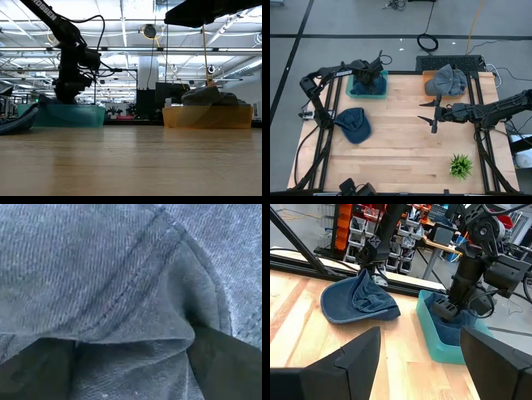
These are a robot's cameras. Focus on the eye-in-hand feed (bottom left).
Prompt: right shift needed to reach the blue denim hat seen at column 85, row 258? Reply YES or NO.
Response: NO

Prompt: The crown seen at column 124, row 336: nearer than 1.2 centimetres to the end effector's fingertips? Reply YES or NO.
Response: NO

